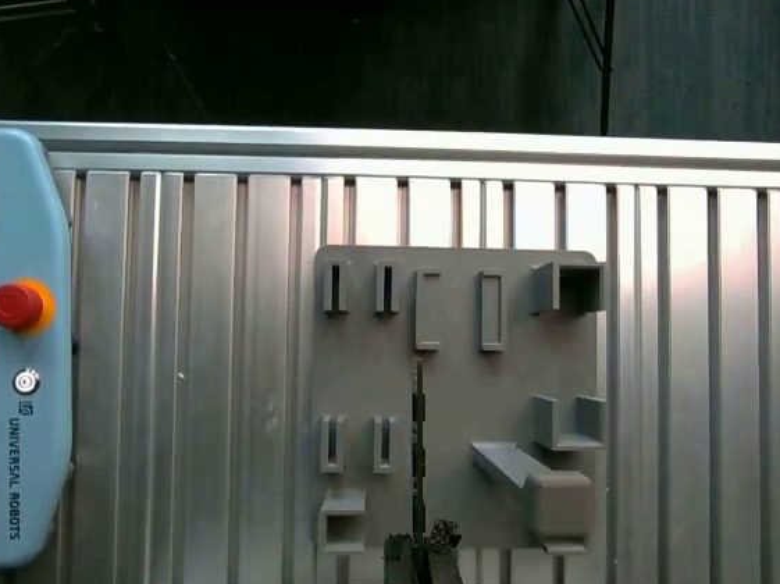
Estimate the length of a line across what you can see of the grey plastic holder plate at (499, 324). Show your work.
True span ≈ 20.0 cm
Edge pixels: (313, 399), (602, 404)
Span in pixels = √((602 - 313)² + (404 - 399)²) = 289 px
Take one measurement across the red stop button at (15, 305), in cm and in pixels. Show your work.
True span ≈ 2.9 cm
Edge pixels: (15, 284), (15, 330)
Span in pixels = 330 - 284 = 46 px
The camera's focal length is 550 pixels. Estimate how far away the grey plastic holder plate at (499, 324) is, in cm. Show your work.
Depth = focal length × true span / span in pixels = 550 × 20.0 / 289 = 38.1 cm
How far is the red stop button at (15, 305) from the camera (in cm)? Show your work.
Depth = focal length × true span / span in pixels = 550 × 2.9 / 46 = 34.7 cm
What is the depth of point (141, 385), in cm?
39.8
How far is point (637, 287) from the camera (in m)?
0.416
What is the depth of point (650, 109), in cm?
127.3
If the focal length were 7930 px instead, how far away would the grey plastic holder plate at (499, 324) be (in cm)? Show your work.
Depth = focal length × true span / span in pixels = 7930 × 20.0 / 289 = 548.8 cm
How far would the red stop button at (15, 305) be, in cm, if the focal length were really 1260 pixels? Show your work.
Depth = focal length × true span / span in pixels = 1260 × 2.9 / 46 = 79.4 cm
